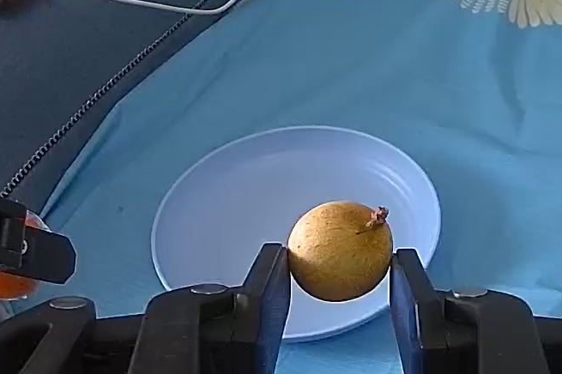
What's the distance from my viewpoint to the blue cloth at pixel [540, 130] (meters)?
0.514 m
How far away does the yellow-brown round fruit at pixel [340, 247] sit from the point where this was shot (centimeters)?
12.8 cm
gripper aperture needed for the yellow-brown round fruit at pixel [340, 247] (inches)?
0.8 in
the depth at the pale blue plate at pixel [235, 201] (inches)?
18.6 in
